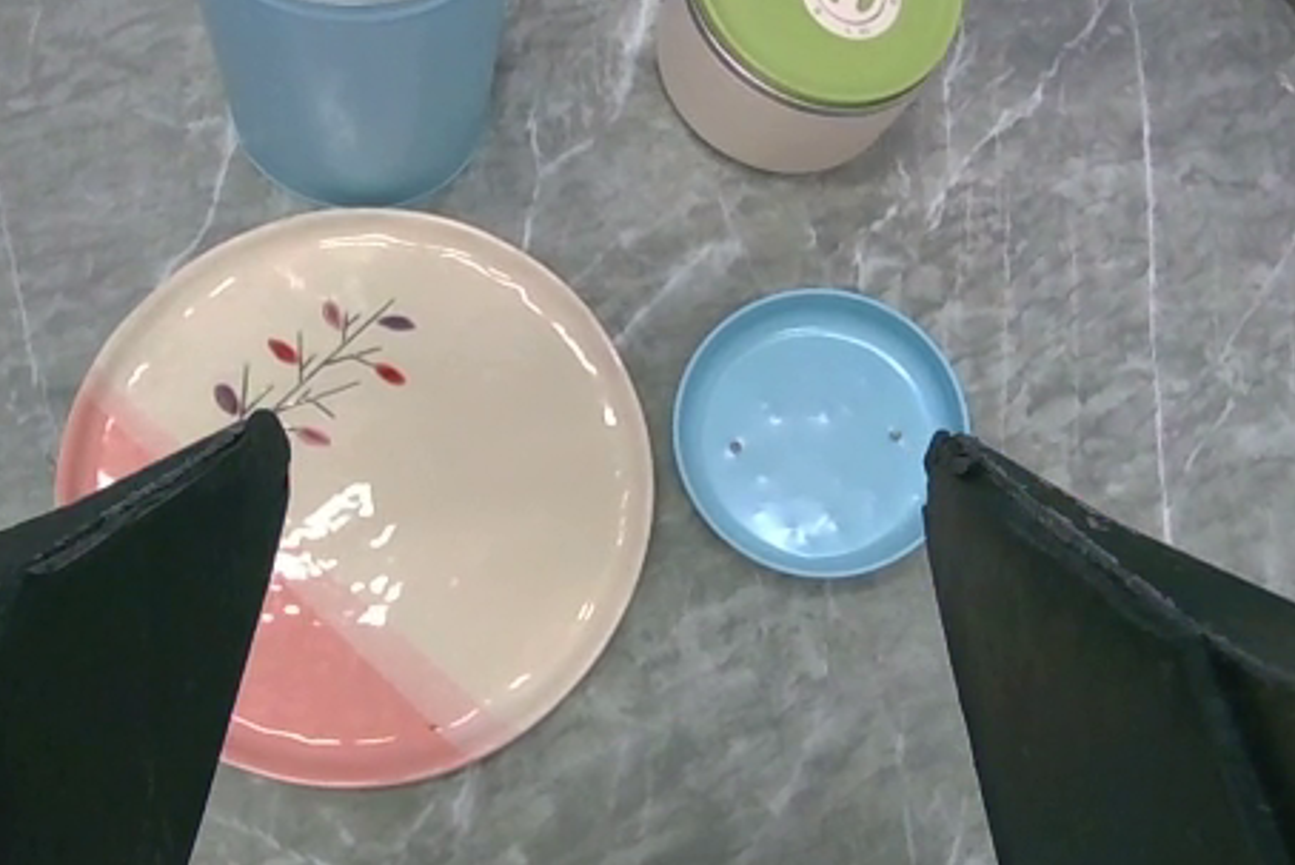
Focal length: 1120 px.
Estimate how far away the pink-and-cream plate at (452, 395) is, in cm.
41.2
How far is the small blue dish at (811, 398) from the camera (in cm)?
44.3
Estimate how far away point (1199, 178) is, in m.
0.546
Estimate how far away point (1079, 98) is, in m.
0.546
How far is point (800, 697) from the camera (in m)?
0.424
